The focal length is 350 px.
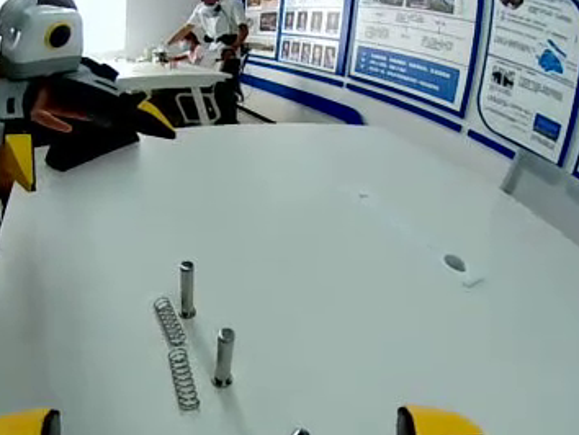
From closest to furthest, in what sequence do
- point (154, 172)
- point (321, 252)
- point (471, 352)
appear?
point (471, 352) → point (321, 252) → point (154, 172)

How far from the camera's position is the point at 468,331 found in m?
0.351

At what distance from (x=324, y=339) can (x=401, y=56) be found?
2598mm

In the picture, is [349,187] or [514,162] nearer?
[349,187]

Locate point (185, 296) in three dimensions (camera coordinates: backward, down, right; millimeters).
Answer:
(-291, 70, -92)

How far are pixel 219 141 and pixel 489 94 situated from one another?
6.272 feet

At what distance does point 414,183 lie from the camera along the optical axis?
0.753 m

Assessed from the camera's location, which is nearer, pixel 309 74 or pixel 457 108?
pixel 457 108

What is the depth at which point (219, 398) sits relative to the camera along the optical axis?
23.4cm

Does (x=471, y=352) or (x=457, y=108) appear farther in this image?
(x=457, y=108)

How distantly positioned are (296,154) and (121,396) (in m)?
0.647

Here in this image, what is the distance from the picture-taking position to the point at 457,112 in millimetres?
2093

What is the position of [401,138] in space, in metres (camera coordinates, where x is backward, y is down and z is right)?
(-1.170, -0.284, 0.404)

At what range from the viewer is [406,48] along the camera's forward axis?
2.301 metres

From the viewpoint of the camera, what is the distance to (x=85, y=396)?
0.664 feet

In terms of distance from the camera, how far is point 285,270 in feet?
1.290

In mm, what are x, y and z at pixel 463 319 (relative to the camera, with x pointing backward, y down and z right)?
(-368, 115, 216)

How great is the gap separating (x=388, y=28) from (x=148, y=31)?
3085mm

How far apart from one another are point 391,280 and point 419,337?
0.311ft

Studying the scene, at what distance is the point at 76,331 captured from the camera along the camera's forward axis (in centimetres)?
25.5

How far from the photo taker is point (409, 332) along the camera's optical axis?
0.336 meters

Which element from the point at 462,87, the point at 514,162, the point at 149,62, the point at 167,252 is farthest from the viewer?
the point at 149,62

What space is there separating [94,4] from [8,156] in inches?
179.35
